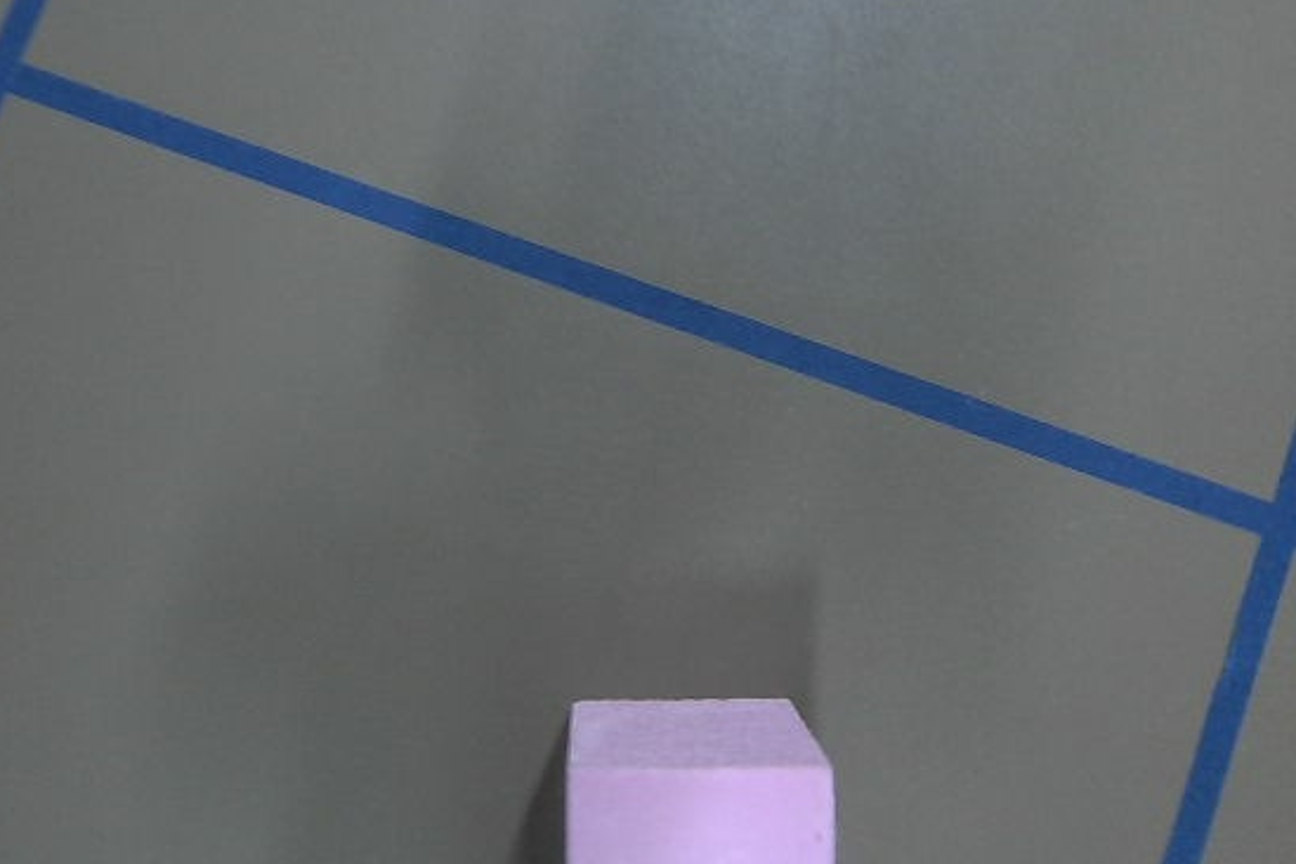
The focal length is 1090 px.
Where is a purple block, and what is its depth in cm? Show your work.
Pixel: (683, 789)
Edges: (567, 790), (832, 790)
Size in pixels = 832 - 567 = 265 px
Physical size: about 6.0 cm
Distance = focal length * physical size / size in pixels = 1090 * 6.0 / 265 = 24.7 cm
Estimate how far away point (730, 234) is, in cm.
32.0
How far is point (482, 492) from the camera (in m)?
0.313
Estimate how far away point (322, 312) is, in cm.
31.9
